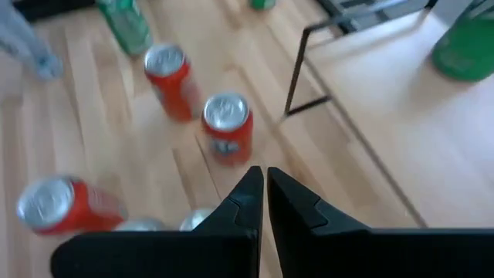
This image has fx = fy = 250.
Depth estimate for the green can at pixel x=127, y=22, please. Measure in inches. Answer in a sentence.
That's 17.0 inches.
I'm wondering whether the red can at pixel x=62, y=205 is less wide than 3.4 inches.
yes
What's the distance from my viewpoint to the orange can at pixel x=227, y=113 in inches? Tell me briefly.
11.8 inches or so.
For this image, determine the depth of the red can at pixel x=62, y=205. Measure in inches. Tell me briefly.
10.0 inches.
